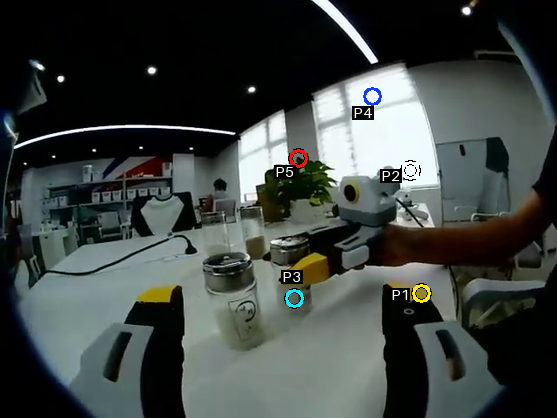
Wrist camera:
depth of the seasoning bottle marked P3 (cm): 18.5
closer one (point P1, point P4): point P1
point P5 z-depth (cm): 100.9
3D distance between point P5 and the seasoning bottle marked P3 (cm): 90.9
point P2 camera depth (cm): 183.6
